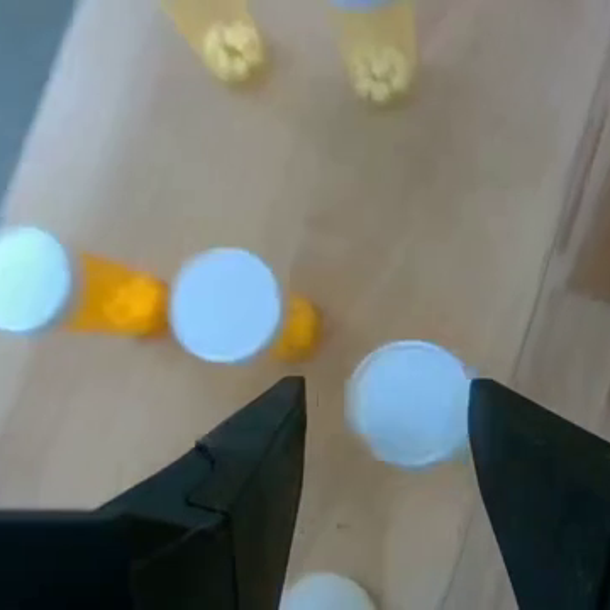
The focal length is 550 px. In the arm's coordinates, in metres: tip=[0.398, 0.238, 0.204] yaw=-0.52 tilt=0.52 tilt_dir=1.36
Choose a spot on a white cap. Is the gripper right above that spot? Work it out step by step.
White cap: at (226, 288)
Spot straight below the gripper: (417, 400)
Error right in the image ≈ -0.039 m
Error up in the image ≈ 0.026 m
Image right, in the arm's axes = (cos(yaw), sin(yaw)) = (cos(-0.52), sin(-0.52)) = (0.868, -0.497)
Image up, in the arm's axes = (-sin(yaw), cos(yaw)) = (0.497, 0.868)
Move = error right · image right + error up · image up = -0.039 · (0.868, -0.497) + 0.026 · (0.497, 0.868) = (-0.021, 0.042) m
Goal = tip + move = (0.398, 0.238) + (-0.021, 0.042) = (0.377, 0.280) m
Distance to move = √((-0.021)² + 0.042²) = 0.047 m
Lined up (within 0.02 m)? 0.047 ≥ 0.02, so no
